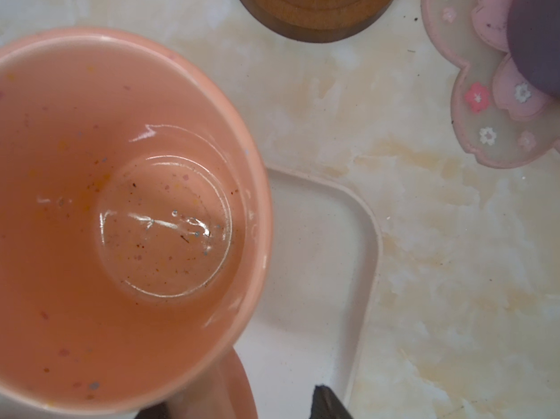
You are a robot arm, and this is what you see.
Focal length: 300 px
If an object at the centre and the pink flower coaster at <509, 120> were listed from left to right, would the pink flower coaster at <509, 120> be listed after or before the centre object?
after
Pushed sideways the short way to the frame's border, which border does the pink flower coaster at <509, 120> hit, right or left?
right
